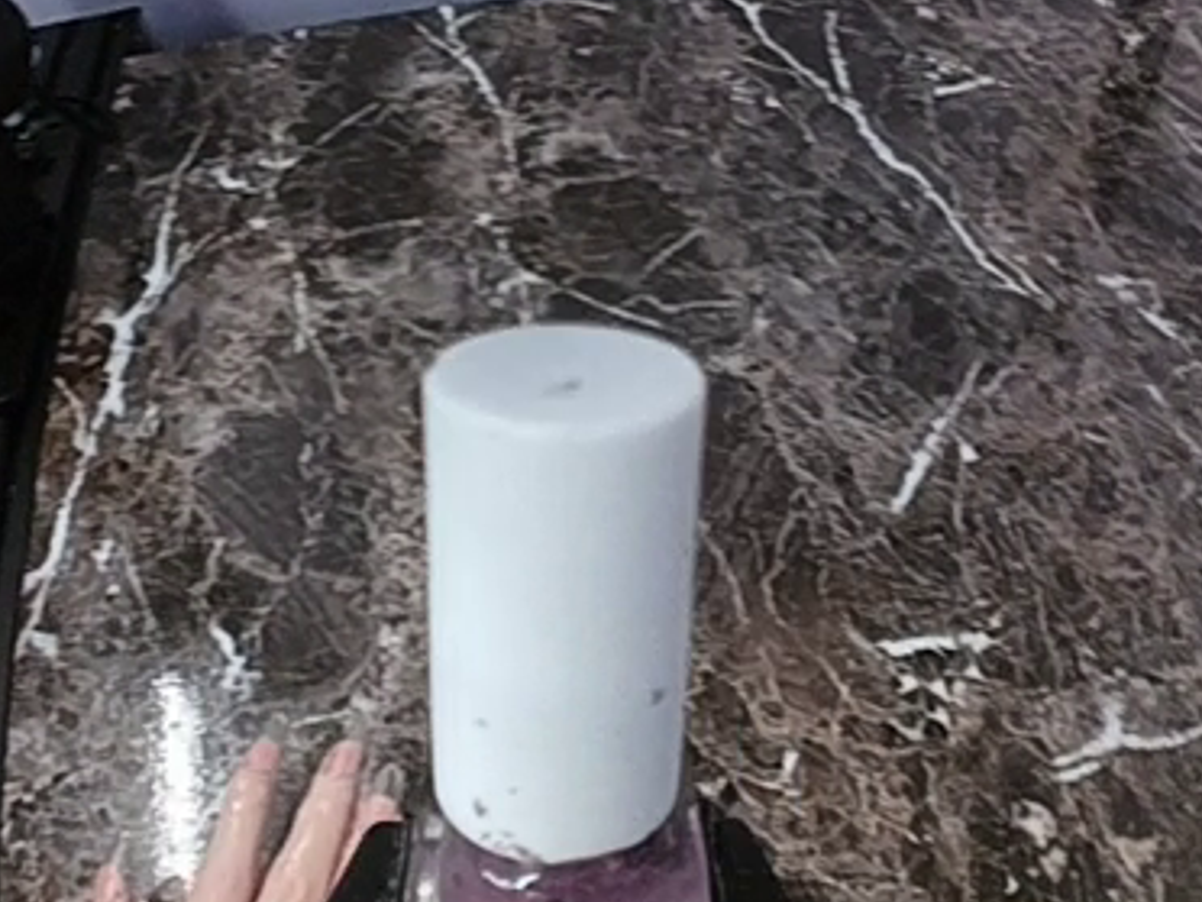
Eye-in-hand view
(1) How far does the camera sit from the white cap?
Solution: ~54 millimeters.
(2) How much is the width of the white cap?
Solution: ~15 millimeters.
